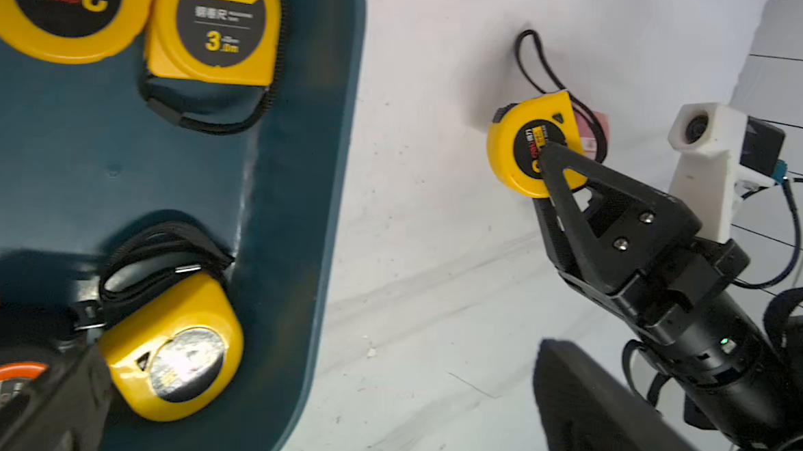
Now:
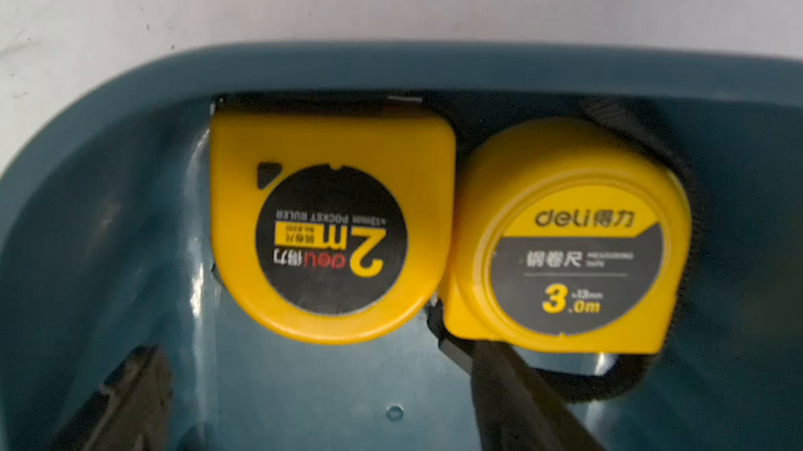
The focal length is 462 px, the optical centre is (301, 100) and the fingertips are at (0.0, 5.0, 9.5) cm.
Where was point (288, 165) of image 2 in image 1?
out of view
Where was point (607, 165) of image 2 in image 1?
out of view
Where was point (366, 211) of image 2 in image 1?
out of view
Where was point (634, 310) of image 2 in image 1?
[255, 53]
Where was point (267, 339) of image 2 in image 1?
[0, 92]
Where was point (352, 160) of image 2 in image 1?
out of view
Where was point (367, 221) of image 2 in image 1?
out of view
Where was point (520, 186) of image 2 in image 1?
out of view
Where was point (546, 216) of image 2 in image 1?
out of view
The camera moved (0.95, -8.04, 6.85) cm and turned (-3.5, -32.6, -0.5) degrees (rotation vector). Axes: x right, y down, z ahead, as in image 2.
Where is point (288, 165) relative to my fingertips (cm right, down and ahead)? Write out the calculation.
In image 1: out of view, so can't triangulate
Depth ~ 10.3 cm
Right of the camera = (x - centre x) * depth / focal length = (288 - 301) * 10.3 / 462 = -0.3 cm
Down from the camera = (y - centre y) * depth / focal length = (165 - 100) * 10.3 / 462 = 1.4 cm
Offset = (right, down, depth) - fingertips = (-0.3, 1.4, 10.3) - (0.0, 5.0, 9.5) = (-0.3, -3.6, 0.8) cm
Is that point where the fingertips would close? no
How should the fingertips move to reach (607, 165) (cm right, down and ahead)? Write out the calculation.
In image 1: out of view, so can't triangulate
Depth ~ 10.0 cm
Right of the camera = (x - centre x) * depth / focal length = (607 - 301) * 10.0 / 462 = 6.6 cm
Down from the camera = (y - centre y) * depth / focal length = (165 - 100) * 10.0 / 462 = 1.4 cm
Offset = (right, down, depth) - fingertips = (6.6, 1.4, 10.0) - (0.0, 5.0, 9.5) = (6.6, -3.6, 0.5) cm
Is that point where the fingertips would close? no
